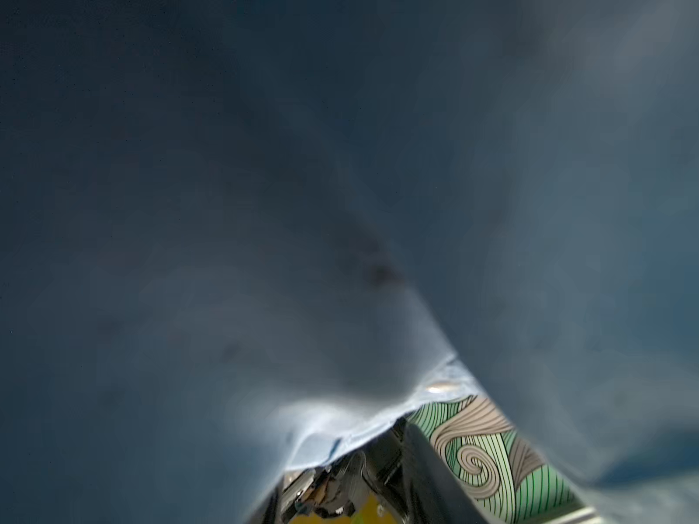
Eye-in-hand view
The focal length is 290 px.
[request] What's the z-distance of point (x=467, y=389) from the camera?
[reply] ~0.103m
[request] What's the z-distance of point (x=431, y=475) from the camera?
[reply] ~0.070m
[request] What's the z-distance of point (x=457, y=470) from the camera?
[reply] ~0.760m
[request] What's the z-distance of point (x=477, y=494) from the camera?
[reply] ~0.739m
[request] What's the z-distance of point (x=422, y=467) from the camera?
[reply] ~0.075m
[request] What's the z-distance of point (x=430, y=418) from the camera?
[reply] ~0.787m
